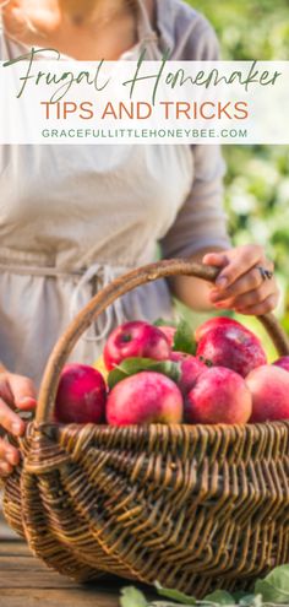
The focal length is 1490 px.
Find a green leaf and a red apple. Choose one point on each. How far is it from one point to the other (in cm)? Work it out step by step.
Green leaf: pixel (142, 367), depth ≈ 159.6 cm
Red apple: pixel (145, 400), depth ≈ 153.8 cm
Offset across the image ≈ 3.2 cm
Depth offset = 159.6 - 153.8 = 5.8 cm
Total distance = sqrt(offset across the image^2 + depth offset^2) = sqrt(3.2^2 + 5.8^2) = 6.6 cm
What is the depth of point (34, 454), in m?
1.517
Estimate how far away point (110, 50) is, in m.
2.118
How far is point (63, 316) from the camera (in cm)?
208.6
